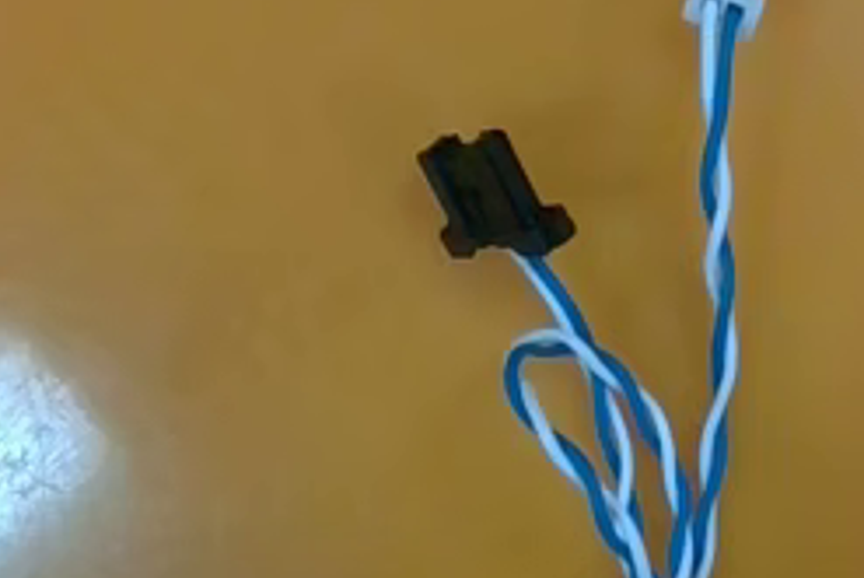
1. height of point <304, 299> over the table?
It's 0.0 centimeters up.
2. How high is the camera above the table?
It's 12.7 centimeters up.
